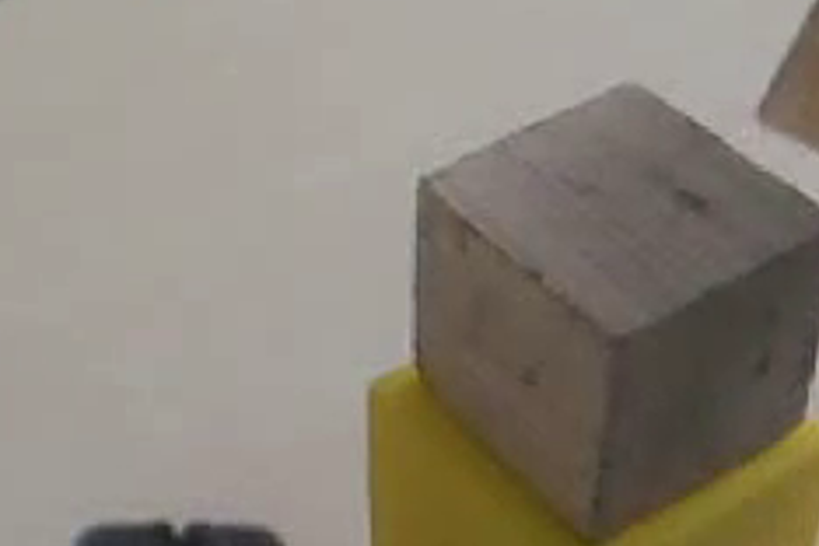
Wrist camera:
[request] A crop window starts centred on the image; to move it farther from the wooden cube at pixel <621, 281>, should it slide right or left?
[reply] left
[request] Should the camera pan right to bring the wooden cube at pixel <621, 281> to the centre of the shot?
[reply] yes
